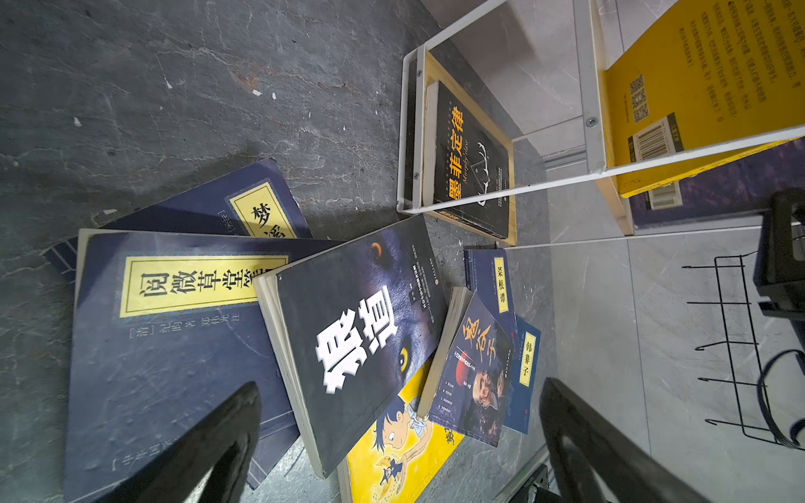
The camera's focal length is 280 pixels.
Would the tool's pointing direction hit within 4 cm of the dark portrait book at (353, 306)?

Nope

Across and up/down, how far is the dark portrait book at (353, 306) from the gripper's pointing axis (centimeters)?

The sideways and vertical offset from the gripper's axis to the dark portrait book at (353, 306) is 3.8 cm to the left and 6.5 cm down.

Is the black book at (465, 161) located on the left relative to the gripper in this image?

Nope

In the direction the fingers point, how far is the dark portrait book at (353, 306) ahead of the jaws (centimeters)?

The approach depth from the fingertips to the dark portrait book at (353, 306) is about 12.5 cm.

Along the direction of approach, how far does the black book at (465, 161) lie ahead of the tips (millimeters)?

The approach depth from the fingertips to the black book at (465, 161) is about 317 mm.

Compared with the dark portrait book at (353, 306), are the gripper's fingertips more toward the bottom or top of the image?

The gripper's fingertips are closer to the bottom edge than the dark portrait book at (353, 306).

